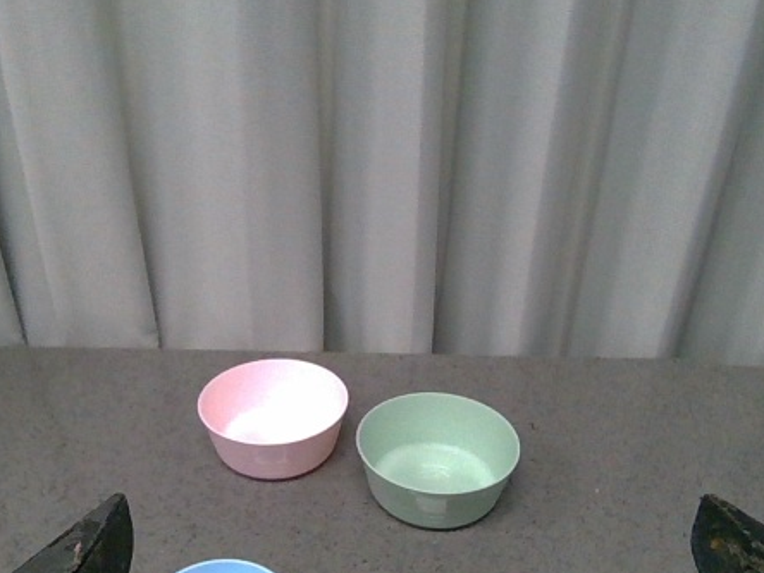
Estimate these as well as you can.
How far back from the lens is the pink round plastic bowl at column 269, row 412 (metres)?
0.601 m
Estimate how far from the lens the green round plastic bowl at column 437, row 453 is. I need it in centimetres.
55.1 cm
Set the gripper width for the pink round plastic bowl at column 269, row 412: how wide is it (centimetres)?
11.3 cm
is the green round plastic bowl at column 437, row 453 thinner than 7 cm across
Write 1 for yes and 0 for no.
0
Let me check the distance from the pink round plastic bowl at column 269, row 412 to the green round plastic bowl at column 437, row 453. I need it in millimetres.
152 mm
